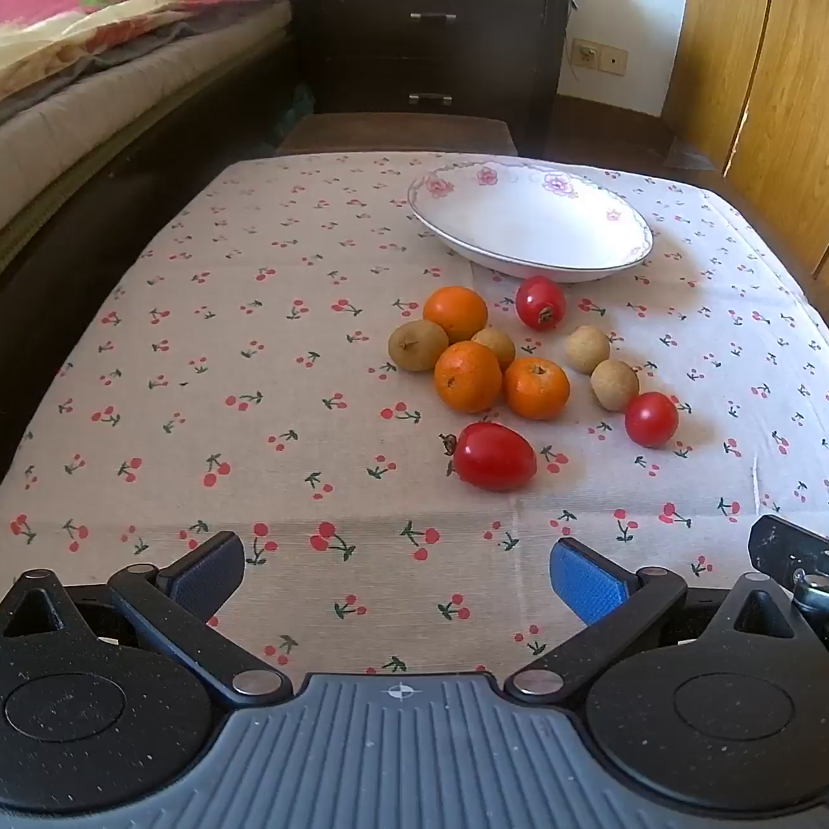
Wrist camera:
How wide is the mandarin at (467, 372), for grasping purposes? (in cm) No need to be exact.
3
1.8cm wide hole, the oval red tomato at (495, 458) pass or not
no
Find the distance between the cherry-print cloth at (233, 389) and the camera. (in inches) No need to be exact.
10
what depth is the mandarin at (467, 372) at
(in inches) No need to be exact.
9
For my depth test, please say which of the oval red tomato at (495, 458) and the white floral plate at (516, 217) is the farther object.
white floral plate
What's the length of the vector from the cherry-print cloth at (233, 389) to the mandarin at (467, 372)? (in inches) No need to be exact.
5
